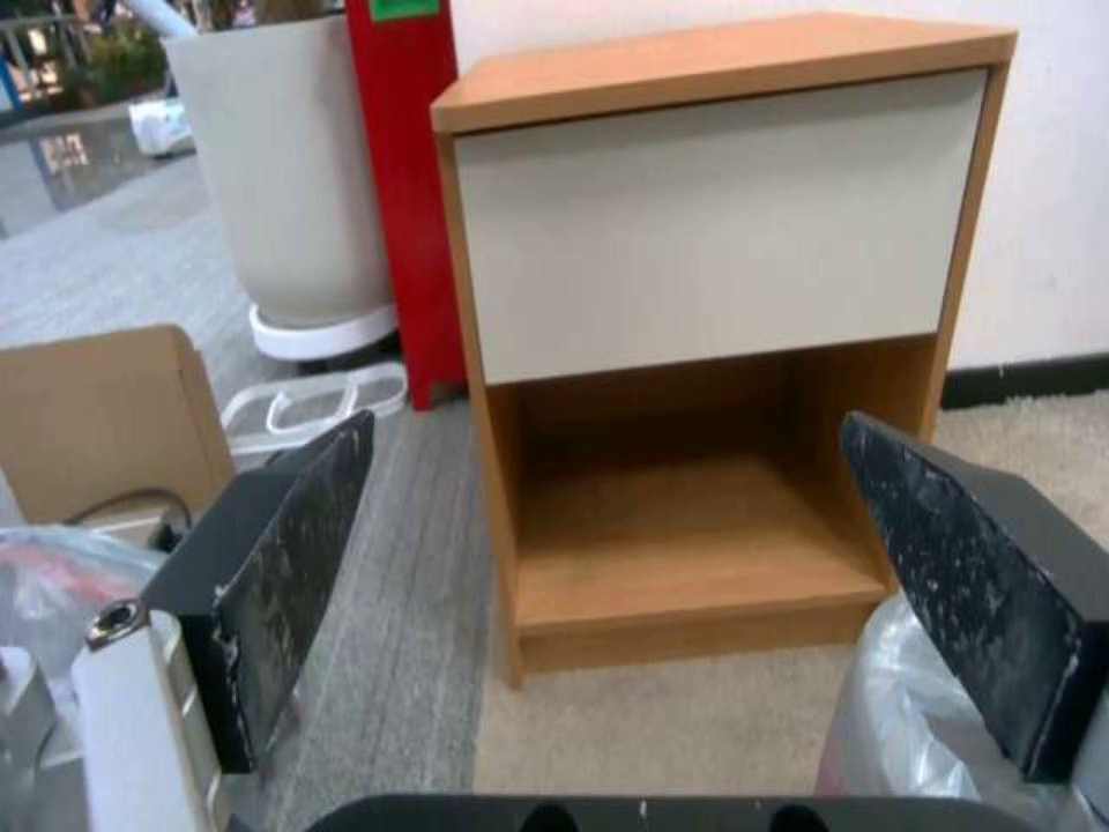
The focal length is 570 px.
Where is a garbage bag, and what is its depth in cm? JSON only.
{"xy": [913, 715], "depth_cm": 23.1}
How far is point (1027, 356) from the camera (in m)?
0.851
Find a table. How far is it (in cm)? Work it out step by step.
Position in the image: (715, 232)
Edge pixels: (468, 374), (958, 313)
Size in pixels = sqrt((958 - 468)^2 + (374 - 313)^2) = 494 px
Actual size: about 38.4 cm
Depth = focal length * actual size / size in pixels = 570 * 38.4 / 494 = 44.3 cm
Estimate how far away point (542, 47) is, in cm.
66.4
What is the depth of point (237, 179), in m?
0.938
